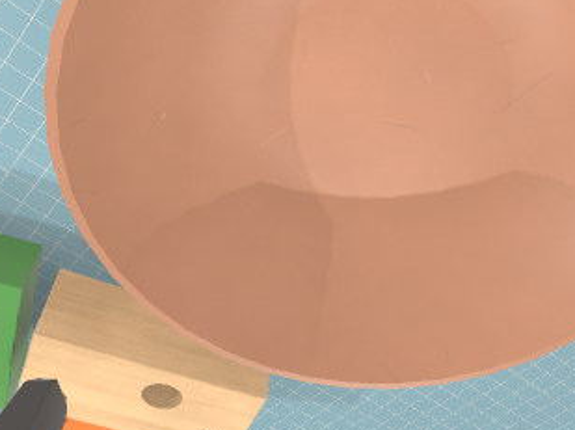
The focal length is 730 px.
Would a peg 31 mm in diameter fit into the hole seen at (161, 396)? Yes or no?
No
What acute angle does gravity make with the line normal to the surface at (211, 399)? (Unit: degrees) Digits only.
0
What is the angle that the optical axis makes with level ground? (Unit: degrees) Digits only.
52
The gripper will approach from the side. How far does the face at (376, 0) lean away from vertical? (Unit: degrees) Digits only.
90
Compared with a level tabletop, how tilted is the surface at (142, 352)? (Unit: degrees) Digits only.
89
